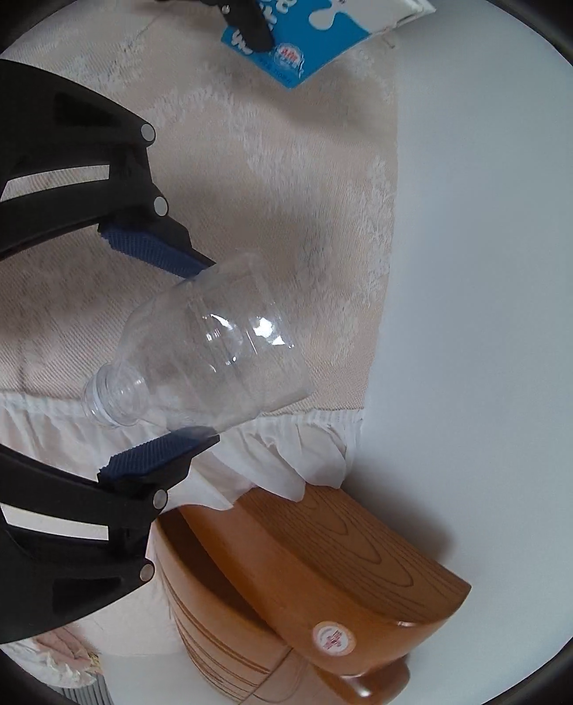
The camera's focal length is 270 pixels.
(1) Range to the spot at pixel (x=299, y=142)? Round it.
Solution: Estimated at 18 centimeters.
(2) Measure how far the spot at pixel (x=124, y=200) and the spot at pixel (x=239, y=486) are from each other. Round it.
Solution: Close to 20 centimeters.
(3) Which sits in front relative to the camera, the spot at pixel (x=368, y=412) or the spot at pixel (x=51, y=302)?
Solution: The spot at pixel (x=51, y=302) is the nearer one.
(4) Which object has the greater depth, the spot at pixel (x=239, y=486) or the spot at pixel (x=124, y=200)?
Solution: The spot at pixel (x=239, y=486) is more distant.
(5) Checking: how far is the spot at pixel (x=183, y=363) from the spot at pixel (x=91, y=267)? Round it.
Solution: I get 11 centimeters.
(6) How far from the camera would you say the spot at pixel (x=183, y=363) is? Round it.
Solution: Around 9 centimeters.
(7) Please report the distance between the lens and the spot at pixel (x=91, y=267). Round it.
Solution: The depth is 13 centimeters.
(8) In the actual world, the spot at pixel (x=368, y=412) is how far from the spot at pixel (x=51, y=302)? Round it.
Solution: They're about 28 centimeters apart.
